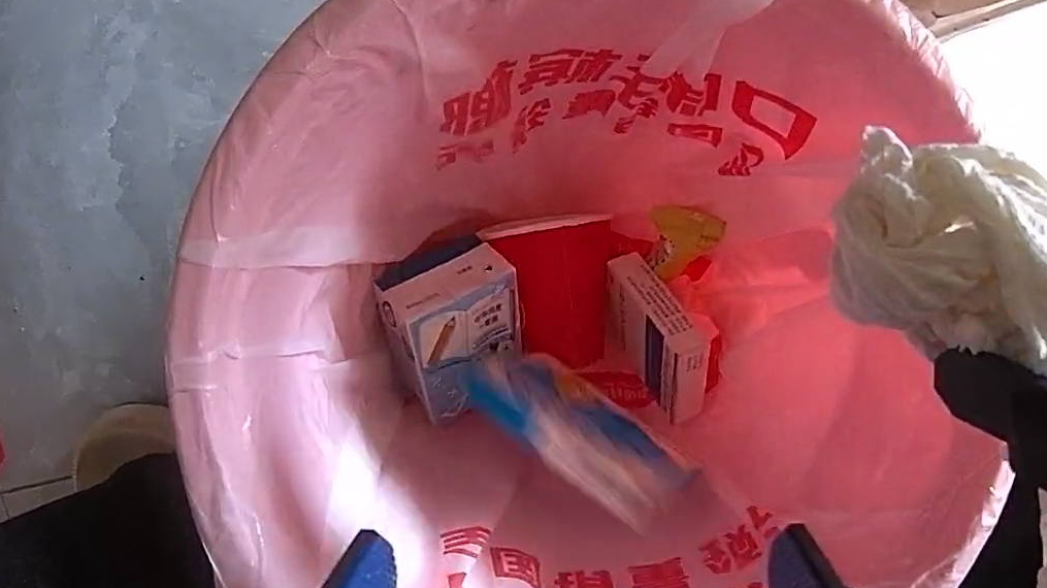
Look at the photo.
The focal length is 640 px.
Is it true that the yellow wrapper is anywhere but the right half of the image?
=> no
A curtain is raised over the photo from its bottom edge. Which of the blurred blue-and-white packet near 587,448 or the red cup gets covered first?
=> the blurred blue-and-white packet
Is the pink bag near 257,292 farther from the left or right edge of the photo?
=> right
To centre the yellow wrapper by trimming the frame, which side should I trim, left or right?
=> left
